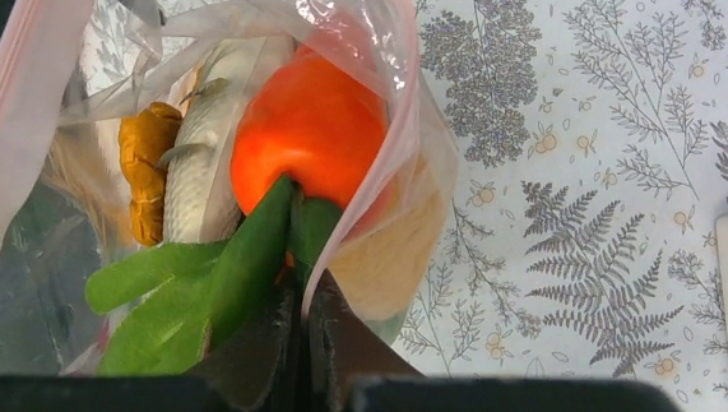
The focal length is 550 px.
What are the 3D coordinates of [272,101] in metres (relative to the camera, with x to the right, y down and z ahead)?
(-0.023, -0.026, 0.138)

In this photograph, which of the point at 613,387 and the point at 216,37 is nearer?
the point at 613,387

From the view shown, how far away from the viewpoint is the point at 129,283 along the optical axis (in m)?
0.120

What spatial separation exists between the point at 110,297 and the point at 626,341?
15.53 inches

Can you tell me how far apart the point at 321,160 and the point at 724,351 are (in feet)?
1.350

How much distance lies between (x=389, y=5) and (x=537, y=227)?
317 millimetres

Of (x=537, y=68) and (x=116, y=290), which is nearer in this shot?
(x=116, y=290)

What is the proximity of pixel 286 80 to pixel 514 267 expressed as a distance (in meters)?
0.312

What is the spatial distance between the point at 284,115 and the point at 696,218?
15.26 inches

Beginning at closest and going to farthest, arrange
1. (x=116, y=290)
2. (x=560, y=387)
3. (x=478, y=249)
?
(x=560, y=387) < (x=116, y=290) < (x=478, y=249)

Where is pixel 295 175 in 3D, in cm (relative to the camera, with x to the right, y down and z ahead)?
(-1.7, -0.7, 13.2)

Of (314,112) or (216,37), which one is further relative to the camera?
(216,37)

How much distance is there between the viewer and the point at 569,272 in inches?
16.43

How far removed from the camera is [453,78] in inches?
16.40

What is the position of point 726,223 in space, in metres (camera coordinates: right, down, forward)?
(0.251, 0.013, 0.408)

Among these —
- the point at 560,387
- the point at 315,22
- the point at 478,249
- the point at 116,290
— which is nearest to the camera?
the point at 560,387

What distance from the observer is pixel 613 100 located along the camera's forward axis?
0.420 metres

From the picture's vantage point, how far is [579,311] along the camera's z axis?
1.368ft

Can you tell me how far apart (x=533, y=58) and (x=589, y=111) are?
0.057m

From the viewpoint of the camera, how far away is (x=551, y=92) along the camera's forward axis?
0.419 metres

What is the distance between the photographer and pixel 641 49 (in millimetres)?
422

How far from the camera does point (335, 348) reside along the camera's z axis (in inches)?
3.44

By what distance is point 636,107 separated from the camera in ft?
1.381
